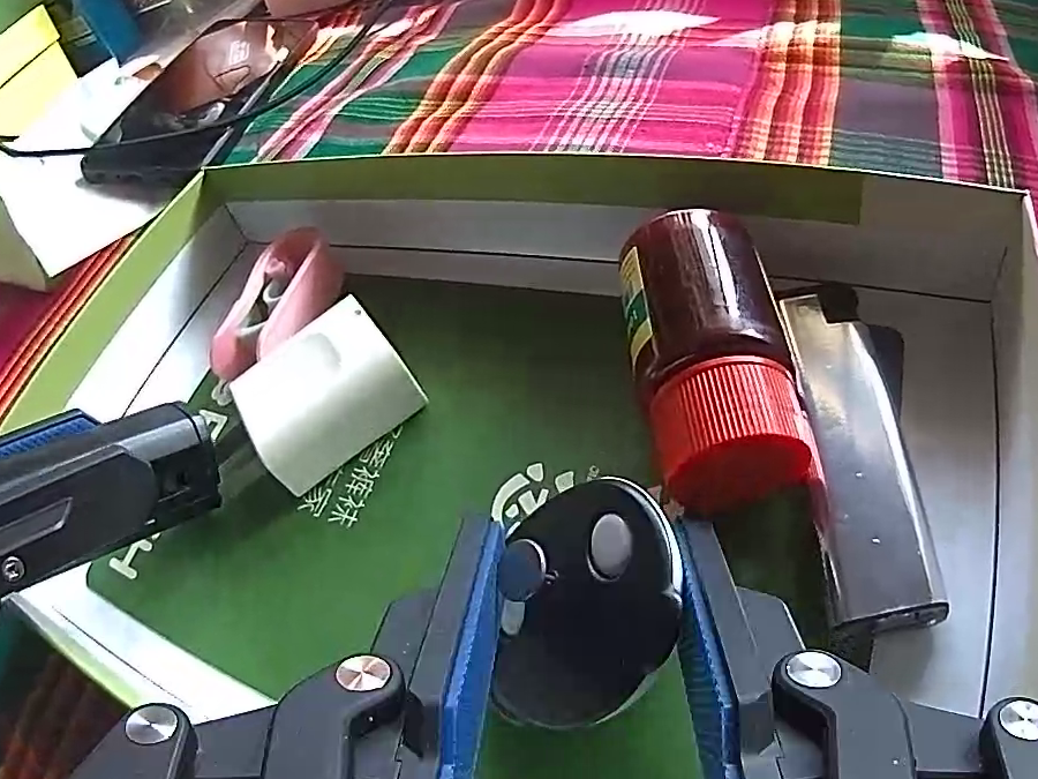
Query: Can I get the width of the red cap? Give it in cm. No need to be exact. Just the number.
Result: 3
Query: What is the distance between the camera and the red cap? Give it in cm. No need to be exact. Just the number.
Result: 12
